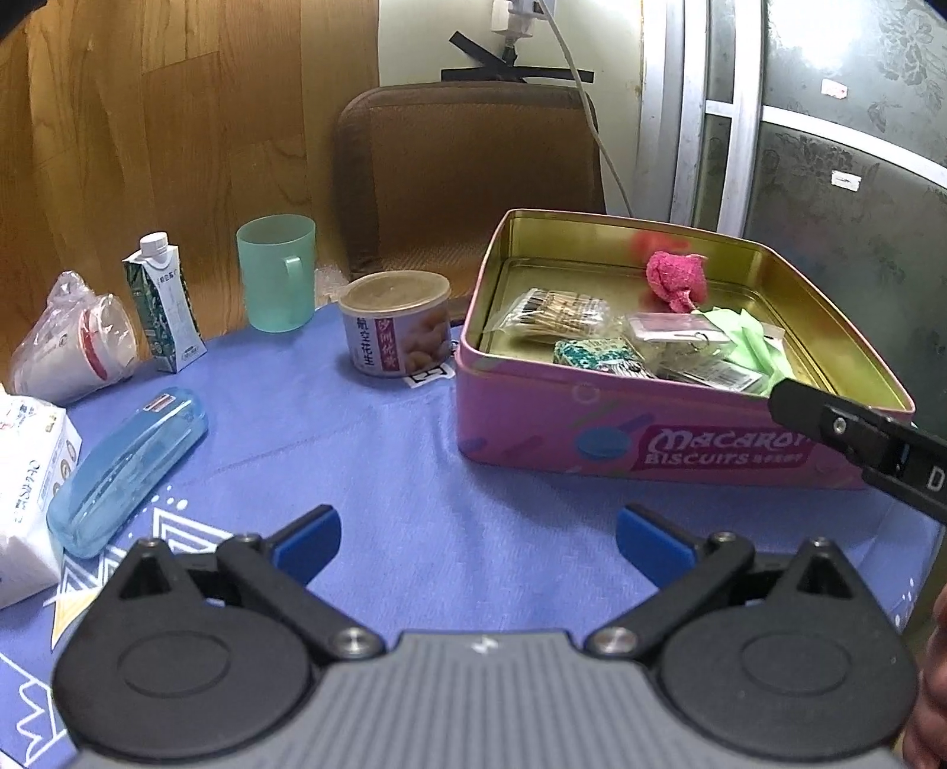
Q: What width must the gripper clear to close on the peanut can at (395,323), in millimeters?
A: 78 mm.
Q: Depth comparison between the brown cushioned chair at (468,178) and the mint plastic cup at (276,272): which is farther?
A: The brown cushioned chair.
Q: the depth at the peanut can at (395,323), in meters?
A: 0.30 m.
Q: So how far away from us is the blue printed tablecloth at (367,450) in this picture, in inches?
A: 10 in.
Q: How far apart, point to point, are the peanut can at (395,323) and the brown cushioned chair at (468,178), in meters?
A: 0.29 m.
